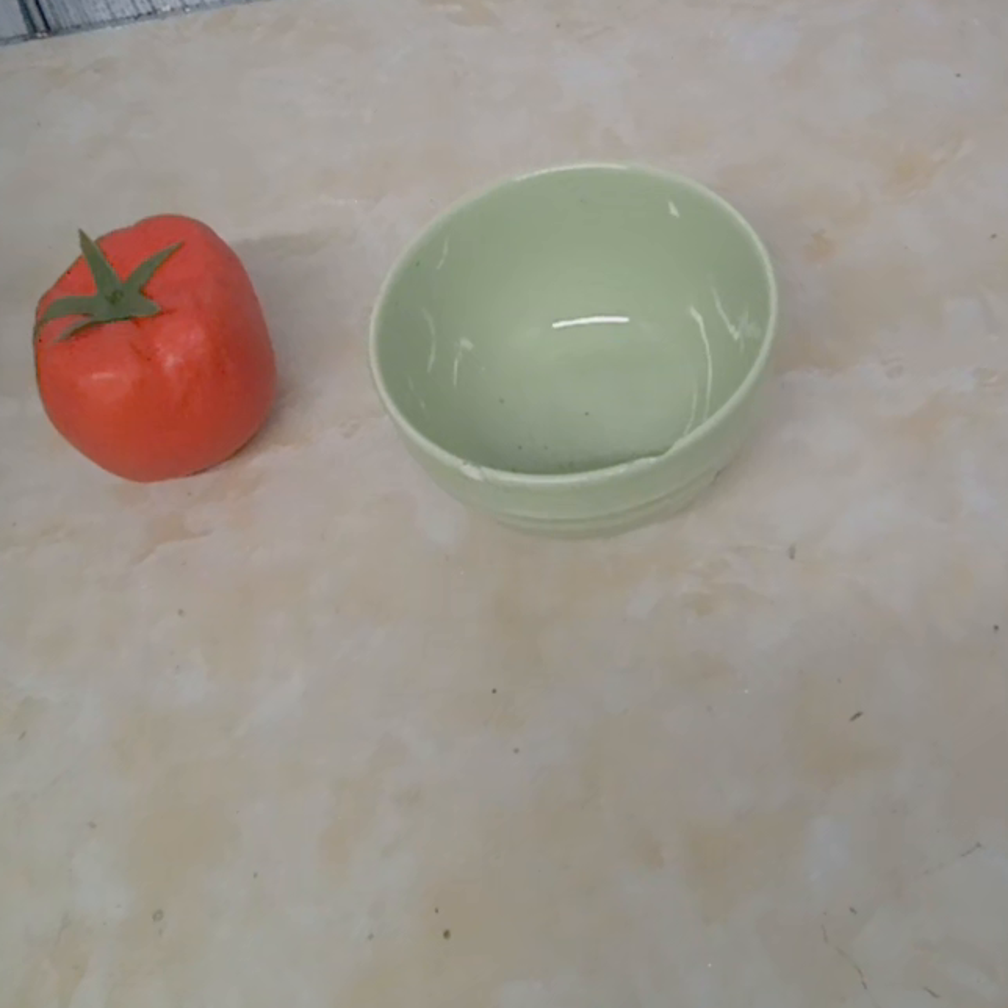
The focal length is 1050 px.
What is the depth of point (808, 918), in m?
0.255
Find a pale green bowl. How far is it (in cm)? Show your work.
Position in the image: (570, 337)
Edges: (521, 528), (614, 164)
Apparent span = √((614 − 521)² + (528 − 164)²) = 376 px
True span ≈ 11.2 cm
Depth = focal length × true span / apparent span = 1050 × 11.2 / 376 = 31.3 cm
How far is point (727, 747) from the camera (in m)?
0.281
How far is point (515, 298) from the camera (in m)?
0.336
